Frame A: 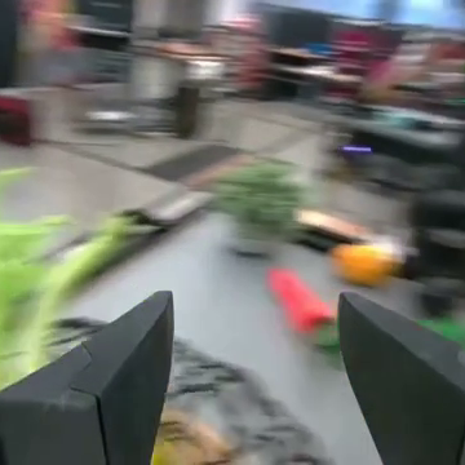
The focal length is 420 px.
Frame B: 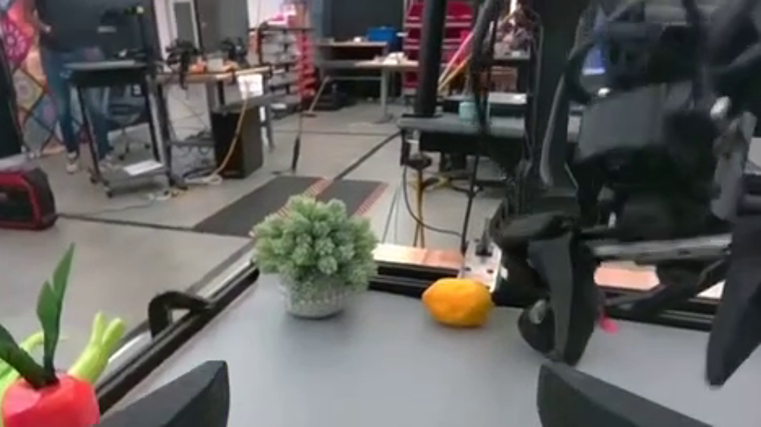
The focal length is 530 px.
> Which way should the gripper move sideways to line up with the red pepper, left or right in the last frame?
left
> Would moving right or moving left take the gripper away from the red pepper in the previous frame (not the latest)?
left
